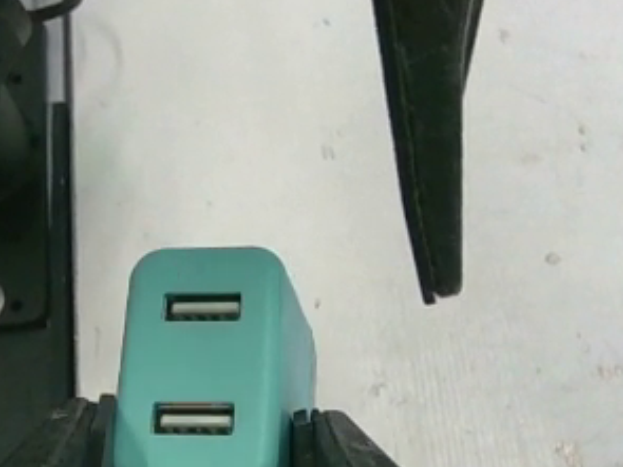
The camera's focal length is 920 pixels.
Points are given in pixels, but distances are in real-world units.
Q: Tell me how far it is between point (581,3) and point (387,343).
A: Approximately 23.0 cm.
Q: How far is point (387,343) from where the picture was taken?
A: Estimated at 44.7 cm.
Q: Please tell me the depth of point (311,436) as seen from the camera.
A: About 12.5 cm.
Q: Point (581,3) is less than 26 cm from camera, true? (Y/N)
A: N
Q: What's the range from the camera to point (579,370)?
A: It's 43.8 cm away.
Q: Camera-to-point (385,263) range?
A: Estimated at 46.7 cm.
